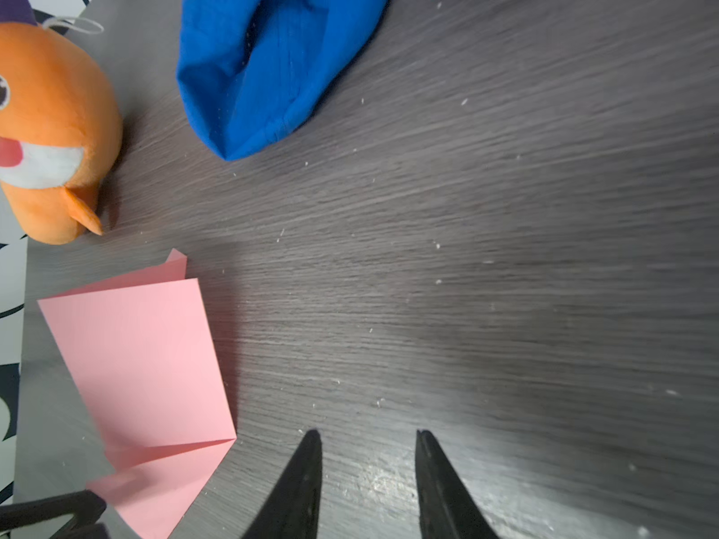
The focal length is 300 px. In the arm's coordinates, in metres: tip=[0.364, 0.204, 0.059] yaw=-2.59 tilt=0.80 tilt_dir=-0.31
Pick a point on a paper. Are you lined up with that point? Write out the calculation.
Paper: pixel (128, 326)
Going straight down, the gripper lands at: (421, 407)
Gap right in the image ~ -0.186 m
Gap up in the image ~ 0.030 m
Image right, in the arm's axes = (cos(yaw), sin(yaw)) = (cos(-2.59), sin(-2.59)) = (-0.852, -0.524)
Image up, in the arm's axes = (-sin(yaw), cos(yaw)) = (0.524, -0.852)
Move = gap right * image right + gap up * image up = -0.186 * (-0.852, -0.524) + 0.030 * (0.524, -0.852) = (0.174, 0.072) m
New position = tip + move = (0.364, 0.204) + (0.174, 0.072) = (0.538, 0.276) m
Distance to move = sqrt(0.174**2 + 0.072**2) = 0.188 m
Lined up (within 0.02 m)? 0.188 >= 0.02, so no
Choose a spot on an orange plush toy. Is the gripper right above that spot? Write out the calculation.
Orange plush toy: pixel (35, 94)
Going straight down, the gripper lands at: (421, 407)
Gap right in the image ~ -0.266 m
Gap up in the image ~ 0.190 m
Image right, in the arm's axes = (cos(yaw), sin(yaw)) = (cos(-2.59), sin(-2.59)) = (-0.852, -0.524)
Image up, in the arm's axes = (-sin(yaw), cos(yaw)) = (0.524, -0.852)
Move = gap right * image right + gap up * image up = -0.266 * (-0.852, -0.524) + 0.190 * (0.524, -0.852) = (0.326, -0.022) m
New position = tip + move = (0.364, 0.204) + (0.326, -0.022) = (0.690, 0.182) m
Distance to move = sqrt(0.326**2 + (-0.022)**2) = 0.327 m
Lined up (within 0.02 m)? 0.327 >= 0.02, so no
